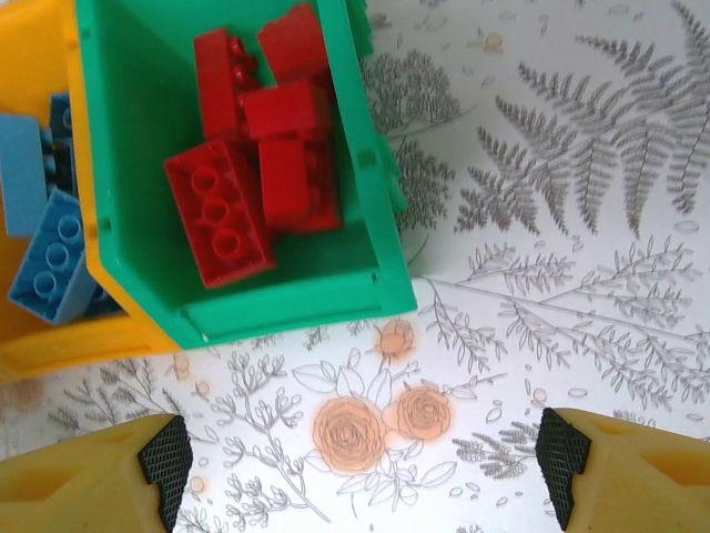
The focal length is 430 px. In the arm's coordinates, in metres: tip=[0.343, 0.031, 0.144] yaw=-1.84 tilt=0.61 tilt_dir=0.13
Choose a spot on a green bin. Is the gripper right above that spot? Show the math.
Green bin: at (294, 301)
Spot straight below the gripper: (429, 365)
Gap right in the picture ≈ -0.055 m
Gap up in the picture ≈ 0.033 m
Picture right, in the arm's axes = (cos(yaw), sin(yaw)) = (cos(-1.84), sin(-1.84)) = (-0.266, -0.964)
Picture up, in the arm's axes = (-sin(yaw), cos(yaw)) = (0.964, -0.266)
Move = gap right × picture right + gap up × picture up = -0.055 × (-0.266, -0.964) + 0.033 × (0.964, -0.266) = (0.046, 0.044) m
Goal = tip + move = (0.343, 0.031) + (0.046, 0.044) = (0.389, 0.075) m
Distance to move = √(0.046² + 0.044²) = 0.064 m
Lined up (within 0.02 m)? 0.064 ≥ 0.02, so no
